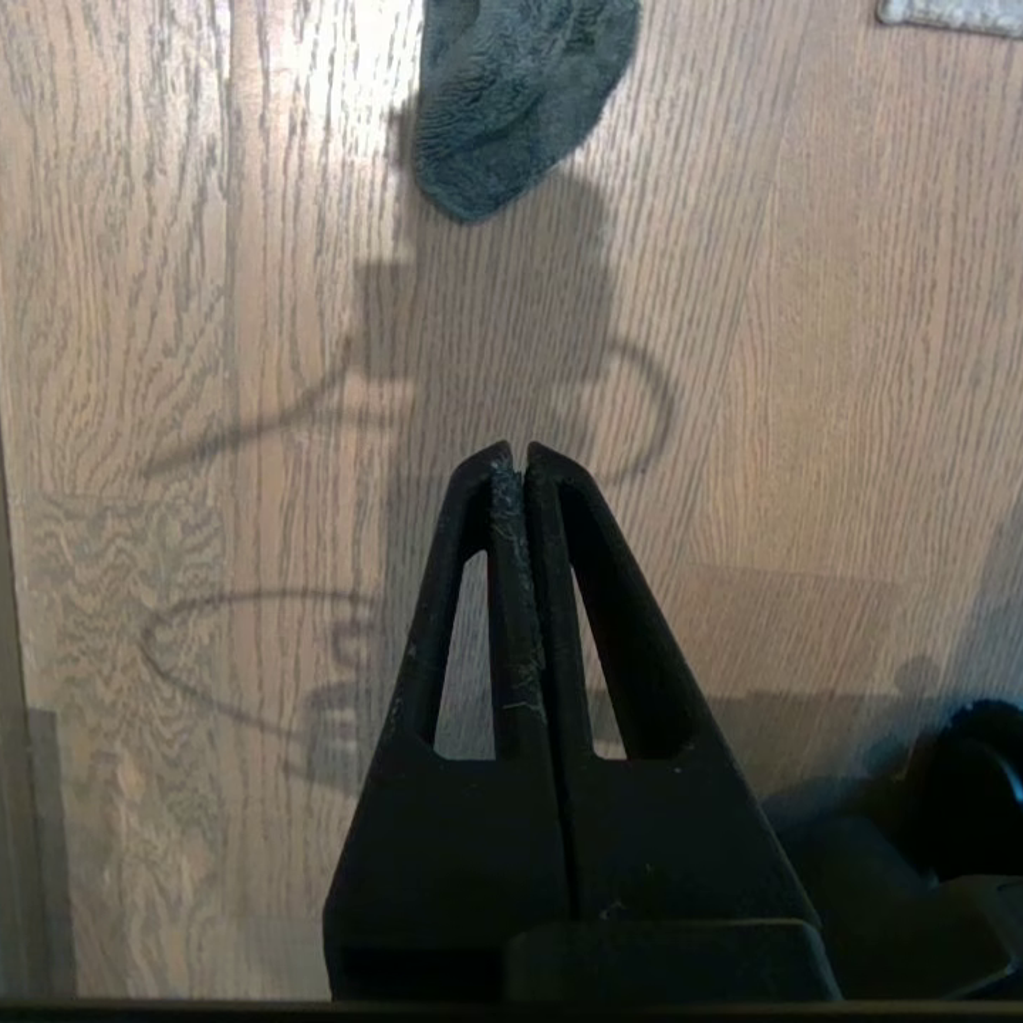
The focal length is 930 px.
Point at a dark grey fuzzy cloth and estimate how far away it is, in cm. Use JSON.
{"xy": [524, 58], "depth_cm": 40.4}
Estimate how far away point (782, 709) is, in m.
0.558
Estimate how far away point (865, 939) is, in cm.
39.8
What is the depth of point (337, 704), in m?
0.556
